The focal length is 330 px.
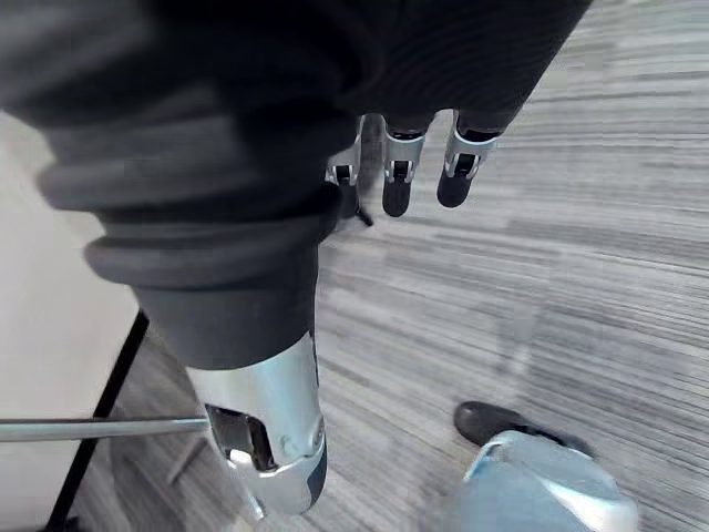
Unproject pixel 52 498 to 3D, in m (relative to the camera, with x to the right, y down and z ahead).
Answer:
(-0.912, 0.686, 1.015)

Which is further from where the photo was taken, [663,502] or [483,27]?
[663,502]

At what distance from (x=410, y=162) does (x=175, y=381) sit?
99.7cm

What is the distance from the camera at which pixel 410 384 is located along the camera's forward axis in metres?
0.61

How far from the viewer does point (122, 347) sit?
1.11 m

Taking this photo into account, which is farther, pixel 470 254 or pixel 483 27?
pixel 470 254

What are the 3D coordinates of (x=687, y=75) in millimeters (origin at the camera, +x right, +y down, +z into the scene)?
(580, -343, 547)

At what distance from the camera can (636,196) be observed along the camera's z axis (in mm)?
534

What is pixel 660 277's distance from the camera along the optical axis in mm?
491

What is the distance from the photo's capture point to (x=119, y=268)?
57 mm

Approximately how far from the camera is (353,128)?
68mm

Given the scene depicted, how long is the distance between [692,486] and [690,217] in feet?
1.23

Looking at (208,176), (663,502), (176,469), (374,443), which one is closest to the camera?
(208,176)

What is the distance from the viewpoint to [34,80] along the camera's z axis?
0.138 feet

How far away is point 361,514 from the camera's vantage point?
580mm

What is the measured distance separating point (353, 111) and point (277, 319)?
0.05m

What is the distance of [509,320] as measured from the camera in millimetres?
567

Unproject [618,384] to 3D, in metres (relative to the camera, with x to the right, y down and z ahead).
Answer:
(0.392, 0.152, 0.476)

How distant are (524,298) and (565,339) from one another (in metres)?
0.09

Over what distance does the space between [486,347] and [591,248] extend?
231mm

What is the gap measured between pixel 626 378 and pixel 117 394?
4.378 feet

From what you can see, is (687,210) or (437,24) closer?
(437,24)

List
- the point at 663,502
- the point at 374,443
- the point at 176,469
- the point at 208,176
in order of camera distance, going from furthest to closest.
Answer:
the point at 176,469, the point at 374,443, the point at 663,502, the point at 208,176
